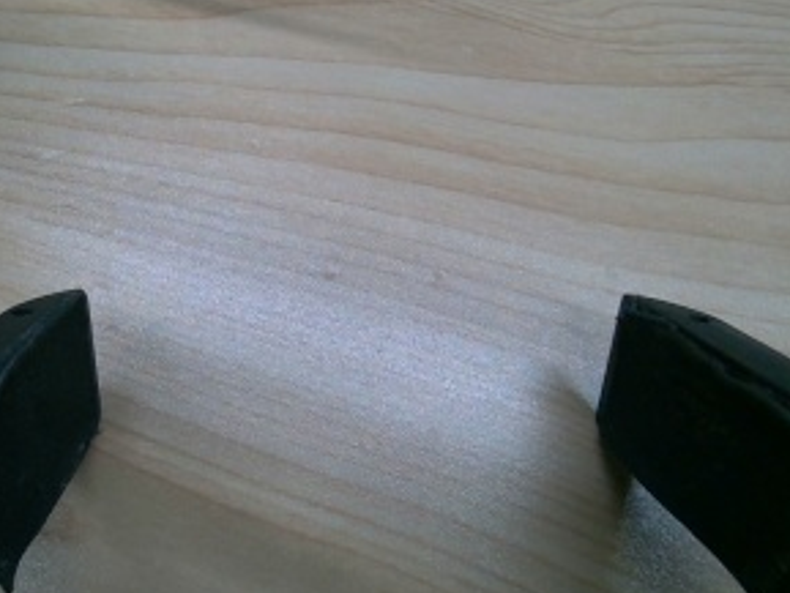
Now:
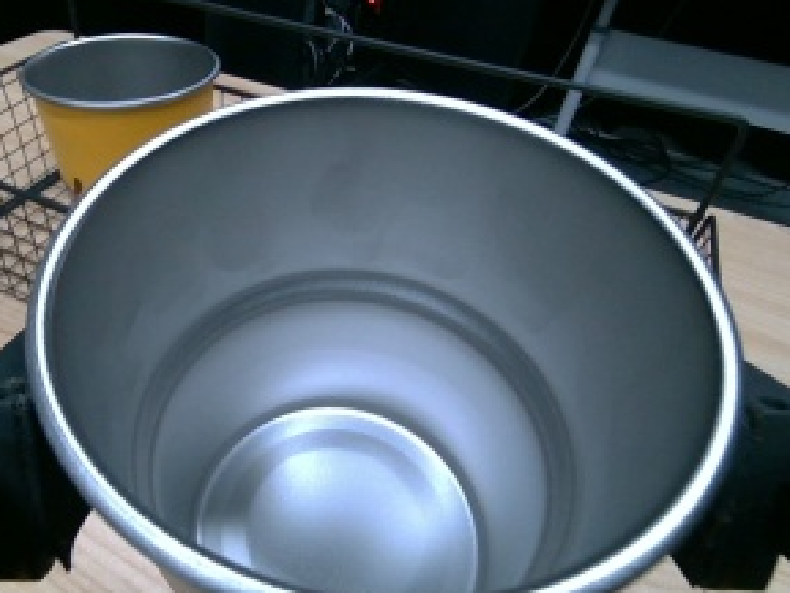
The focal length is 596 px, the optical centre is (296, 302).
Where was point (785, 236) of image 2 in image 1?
out of view
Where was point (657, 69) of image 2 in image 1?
out of view
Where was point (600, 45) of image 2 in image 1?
out of view
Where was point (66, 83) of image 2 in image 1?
out of view
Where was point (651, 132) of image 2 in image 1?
out of view
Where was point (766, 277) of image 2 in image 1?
out of view
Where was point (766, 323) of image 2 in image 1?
out of view
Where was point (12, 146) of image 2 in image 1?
out of view
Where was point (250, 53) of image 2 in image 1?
out of view
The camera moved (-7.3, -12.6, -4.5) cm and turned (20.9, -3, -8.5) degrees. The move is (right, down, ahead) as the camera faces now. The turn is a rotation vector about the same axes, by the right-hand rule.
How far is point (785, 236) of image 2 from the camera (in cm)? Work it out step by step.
In image 1: out of view, so can't triangulate
Depth ≈ 39.1 cm
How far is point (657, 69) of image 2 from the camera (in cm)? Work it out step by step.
In image 1: out of view, so can't triangulate
Depth ≈ 143.7 cm
